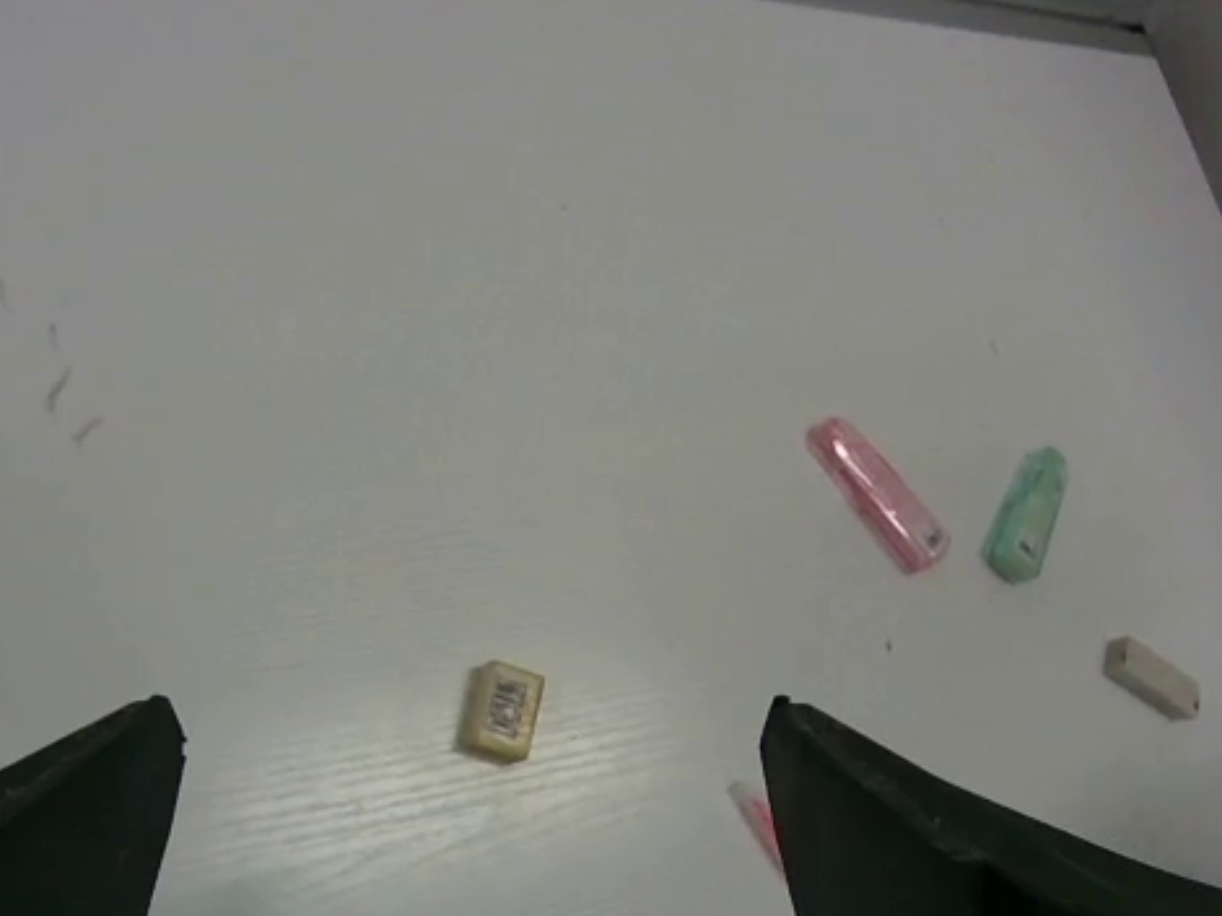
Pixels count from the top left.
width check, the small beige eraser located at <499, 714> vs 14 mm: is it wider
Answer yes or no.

yes

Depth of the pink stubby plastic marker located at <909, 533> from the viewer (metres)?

0.479 m

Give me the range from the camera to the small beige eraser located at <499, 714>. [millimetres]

378 mm

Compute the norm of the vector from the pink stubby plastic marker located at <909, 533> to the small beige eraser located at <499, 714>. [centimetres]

22.9 cm

